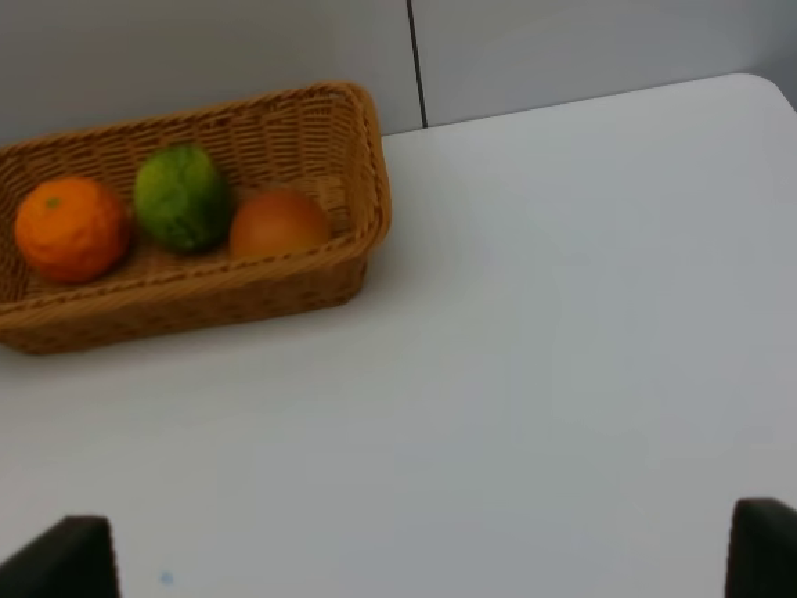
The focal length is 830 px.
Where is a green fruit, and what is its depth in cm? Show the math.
Position in the image: (180, 198)
Edge pixels: (184, 144), (184, 254)
Size in pixels = 254 - 144 = 110 px
Physical size ≈ 7.4 cm
Depth = focal length × physical size / size in pixels = 830 × 7.4 / 110 = 55.8 cm
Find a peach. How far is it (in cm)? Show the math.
Position in the image: (277, 226)
Edge pixels: (231, 228), (327, 214)
Size in pixels = √((327 - 231)² + (228 - 214)²) = 97 px
Physical size ≈ 6.3 cm
Depth = focal length × physical size / size in pixels = 830 × 6.3 / 97 = 53.9 cm
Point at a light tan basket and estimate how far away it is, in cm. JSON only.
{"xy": [354, 182], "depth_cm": 59.3}
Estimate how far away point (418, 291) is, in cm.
55.2
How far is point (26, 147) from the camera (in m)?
0.623
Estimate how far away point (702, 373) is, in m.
0.469
